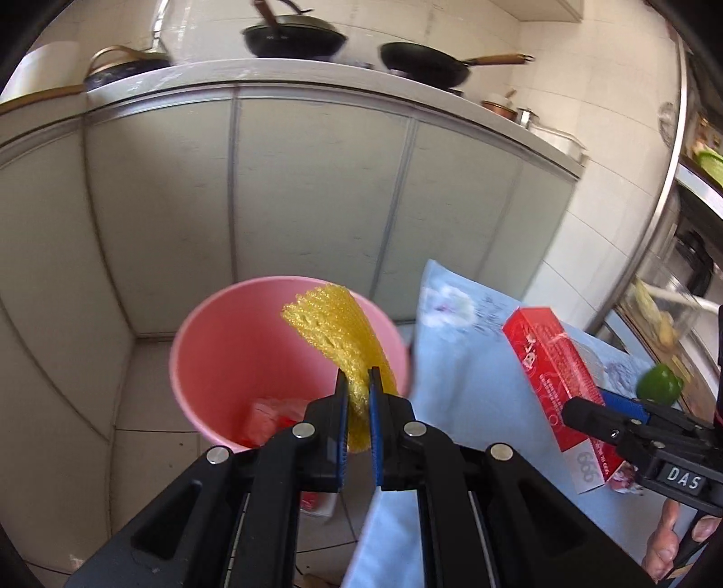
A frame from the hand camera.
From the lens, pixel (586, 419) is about 10.6 centimetres away.
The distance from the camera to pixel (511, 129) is 57.3 centimetres.
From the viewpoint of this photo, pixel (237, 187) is 53.0 centimetres away.
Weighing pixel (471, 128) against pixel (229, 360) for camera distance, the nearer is pixel (229, 360).
